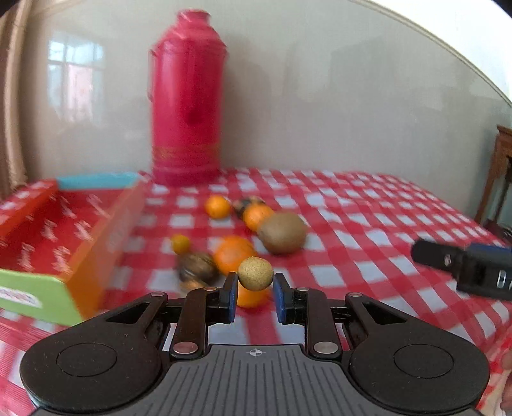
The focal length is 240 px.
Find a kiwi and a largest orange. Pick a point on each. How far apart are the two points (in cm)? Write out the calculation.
Kiwi: at (283, 231), depth ≈ 26.1 cm
Largest orange: at (233, 249), depth ≈ 21.6 cm
Difference across the image ≈ 5.2 cm
Depth difference = 26.1 − 21.6 = 4.5 cm
Distance = √(difference across the image² + depth difference²) = √(5.2² + 4.5²) = 6.9 cm
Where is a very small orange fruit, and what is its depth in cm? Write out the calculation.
Location: (217, 207)
Edges: (204, 207), (230, 207)
Span in pixels = 230 − 204 = 26 px
Physical span ≈ 3.7 cm
Depth = focal length × physical span ÷ span in pixels = 240 × 3.7 ÷ 26 = 34.2 cm
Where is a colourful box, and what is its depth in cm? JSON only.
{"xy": [64, 230], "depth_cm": 26.9}
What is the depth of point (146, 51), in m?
0.427
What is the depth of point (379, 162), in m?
0.651
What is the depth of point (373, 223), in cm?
35.9
